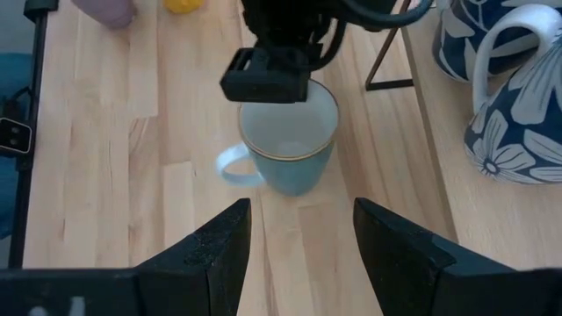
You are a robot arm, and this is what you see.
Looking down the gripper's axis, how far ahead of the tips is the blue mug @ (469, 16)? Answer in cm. Around 11.1 cm
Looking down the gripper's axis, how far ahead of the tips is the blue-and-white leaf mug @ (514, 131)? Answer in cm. Around 6.6 cm
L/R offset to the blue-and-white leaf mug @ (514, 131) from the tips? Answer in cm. Right 13.0 cm
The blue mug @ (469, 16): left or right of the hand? Right
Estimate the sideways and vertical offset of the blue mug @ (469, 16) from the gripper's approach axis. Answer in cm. Right 11.6 cm / up 7.9 cm
